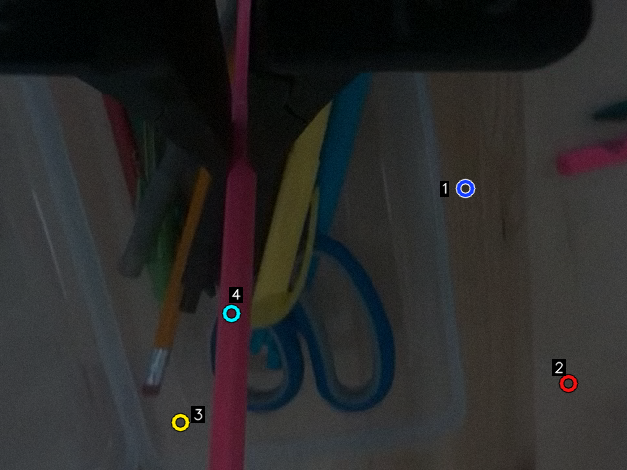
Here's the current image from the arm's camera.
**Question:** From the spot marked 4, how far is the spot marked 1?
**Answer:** about 5.0 inches

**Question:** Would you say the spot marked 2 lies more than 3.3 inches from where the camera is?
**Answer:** yep

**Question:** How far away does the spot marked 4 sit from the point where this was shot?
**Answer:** about 3.4 inches

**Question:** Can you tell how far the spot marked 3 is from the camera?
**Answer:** about 7.8 inches

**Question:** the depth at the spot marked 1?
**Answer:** about 7.1 inches

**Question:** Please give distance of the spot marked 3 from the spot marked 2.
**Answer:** about 7.1 inches

